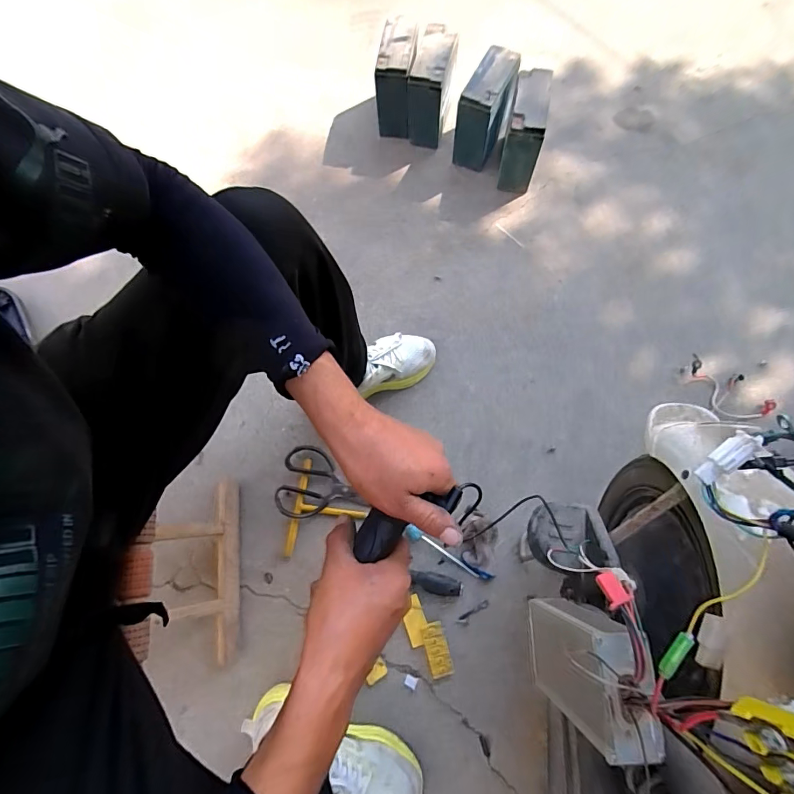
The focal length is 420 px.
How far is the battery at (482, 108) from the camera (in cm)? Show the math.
Edge pixels: (500, 46), (464, 167)
Real size: about 30.7 cm
Size in the image = sqrt((500 - 464)^2 + (167 - 46)^2) = 126 px
Distance from the camera = focal length * real size / size in the image = 420 * 30.7 / 126 = 102.3 cm
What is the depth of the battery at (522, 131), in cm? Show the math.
Edge pixels: (539, 68), (511, 194)
Real size: about 29.1 cm
Size in the image = sqrt((539 - 511)^2 + (194 - 68)^2) = 129 px
Distance from the camera = focal length * real size / size in the image = 420 * 29.1 / 129 = 94.7 cm
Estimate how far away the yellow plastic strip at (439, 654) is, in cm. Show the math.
Edge pixels: (430, 622), (443, 678)
Real size: about 9.7 cm
Size in the image = sqrt((443 - 430)^2 + (678 - 622)^2) = 57 px
Distance from the camera = focal length * real size / size in the image = 420 * 9.7 / 57 = 71.5 cm
